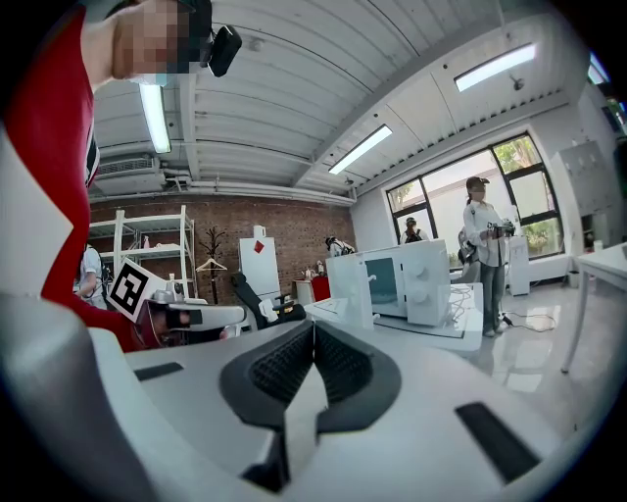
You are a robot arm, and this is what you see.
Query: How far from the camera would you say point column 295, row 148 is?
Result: 2.09 m
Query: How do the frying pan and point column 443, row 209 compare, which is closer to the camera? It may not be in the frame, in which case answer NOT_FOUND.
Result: NOT_FOUND
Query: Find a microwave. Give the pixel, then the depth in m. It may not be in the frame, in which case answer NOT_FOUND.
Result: column 406, row 285, 0.38 m
